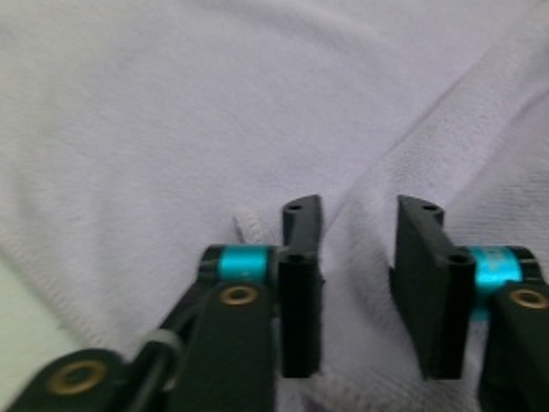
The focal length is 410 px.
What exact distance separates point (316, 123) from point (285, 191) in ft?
0.126

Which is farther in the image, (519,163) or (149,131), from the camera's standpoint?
(149,131)

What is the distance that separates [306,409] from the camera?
0.100 metres

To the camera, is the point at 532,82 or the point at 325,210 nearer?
the point at 325,210

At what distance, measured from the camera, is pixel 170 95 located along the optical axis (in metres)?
0.190

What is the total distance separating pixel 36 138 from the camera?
0.178 metres

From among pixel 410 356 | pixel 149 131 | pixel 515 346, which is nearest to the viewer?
pixel 515 346

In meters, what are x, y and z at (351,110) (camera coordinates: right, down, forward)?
(0.036, -0.044, 0.185)

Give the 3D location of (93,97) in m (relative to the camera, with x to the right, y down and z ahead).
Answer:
(-0.079, -0.048, 0.190)

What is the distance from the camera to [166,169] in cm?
17.0

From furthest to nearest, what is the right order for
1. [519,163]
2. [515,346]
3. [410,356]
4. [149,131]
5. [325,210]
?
[149,131], [325,210], [519,163], [410,356], [515,346]

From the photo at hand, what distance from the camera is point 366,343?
0.107 m

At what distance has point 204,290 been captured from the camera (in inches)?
3.11

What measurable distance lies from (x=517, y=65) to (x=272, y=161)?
0.127 meters

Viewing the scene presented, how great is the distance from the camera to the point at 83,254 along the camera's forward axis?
15.2cm

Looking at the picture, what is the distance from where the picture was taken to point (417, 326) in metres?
0.085

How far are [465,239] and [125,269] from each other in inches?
4.51

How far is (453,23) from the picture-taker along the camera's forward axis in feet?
0.712

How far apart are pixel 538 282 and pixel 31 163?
7.02 inches

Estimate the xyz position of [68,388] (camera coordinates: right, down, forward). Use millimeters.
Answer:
(-27, 24, 57)

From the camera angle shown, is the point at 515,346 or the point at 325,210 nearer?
the point at 515,346

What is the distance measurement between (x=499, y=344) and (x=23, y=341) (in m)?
0.138

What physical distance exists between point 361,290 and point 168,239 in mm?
74
